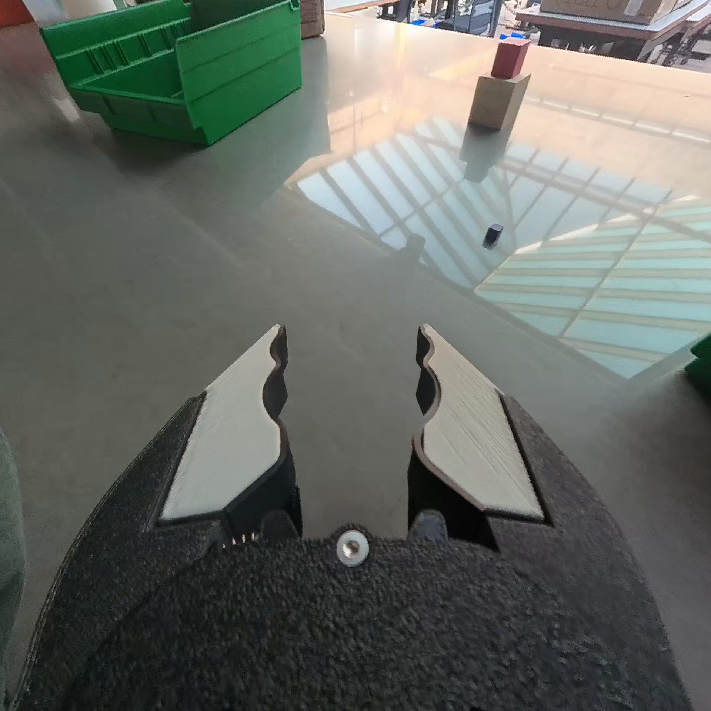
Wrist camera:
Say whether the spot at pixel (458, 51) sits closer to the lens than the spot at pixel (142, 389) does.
no

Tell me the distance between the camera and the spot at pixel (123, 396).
19.8 cm

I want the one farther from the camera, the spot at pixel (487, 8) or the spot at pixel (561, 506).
the spot at pixel (487, 8)

